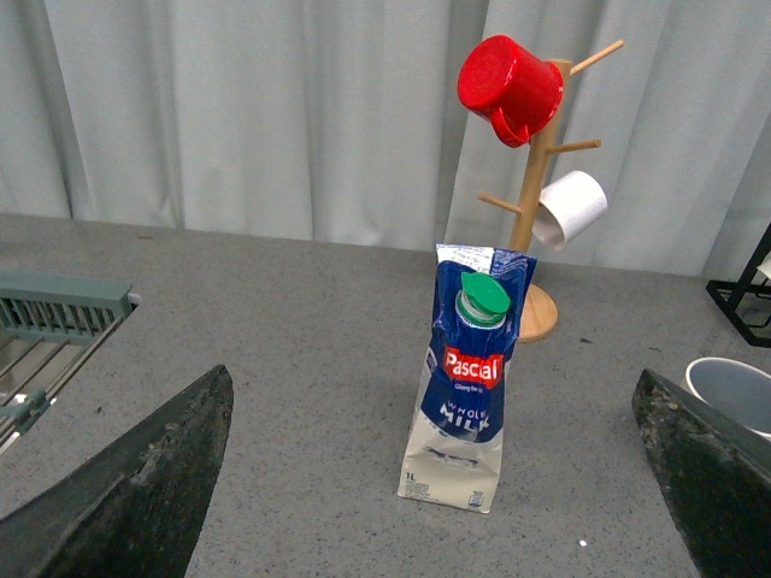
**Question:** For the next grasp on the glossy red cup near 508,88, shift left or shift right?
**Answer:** right

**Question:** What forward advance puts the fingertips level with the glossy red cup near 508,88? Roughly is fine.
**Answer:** 35 cm

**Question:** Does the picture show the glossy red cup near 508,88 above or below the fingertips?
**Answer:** above

